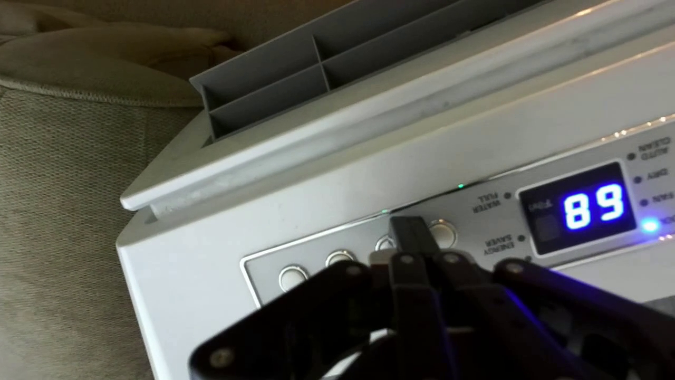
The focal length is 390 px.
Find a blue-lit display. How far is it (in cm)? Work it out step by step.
Pixel: (577, 208)
Edge pixels: (568, 176), (588, 241)
Span in pixels = sqrt((588 - 568)**2 + (241 - 176)**2) = 68 px
True span ~ 3.0 cm
Distance from the camera = focal length * true span / span in pixels = 390 * 3.0 / 68 = 17.2 cm
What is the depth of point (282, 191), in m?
0.188
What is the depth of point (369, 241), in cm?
18.6
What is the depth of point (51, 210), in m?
0.344
